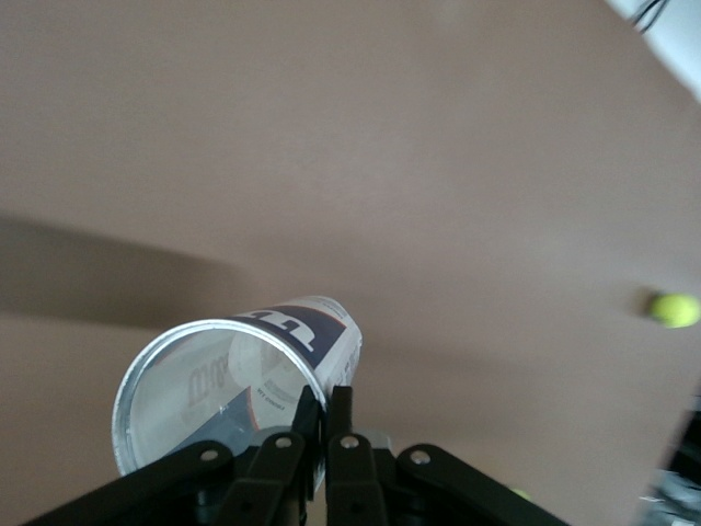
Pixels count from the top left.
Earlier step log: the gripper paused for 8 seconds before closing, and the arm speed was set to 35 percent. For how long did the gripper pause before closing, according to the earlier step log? 8 seconds
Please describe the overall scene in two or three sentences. The view looks past the black jaws of a gripper towards a plain, brownish surface. An open cylindrical container with white and dark blue printing is at the jaws, and a long shadow extends to its left. A yellow-green ball is visible towards the right, and other items are only partly in view at the right-hand edge.
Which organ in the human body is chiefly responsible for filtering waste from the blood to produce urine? The kidney filters waste from the blood to produce urine.
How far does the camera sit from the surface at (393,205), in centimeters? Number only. 49.7
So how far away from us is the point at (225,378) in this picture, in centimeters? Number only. 21.3
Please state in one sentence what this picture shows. A black gripper is positioned at a white and dark blue cylindrical container on a plain brownish surface, with a bright yellow-green ball off to one side.
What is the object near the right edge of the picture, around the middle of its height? It is a bright yellow-green ball.
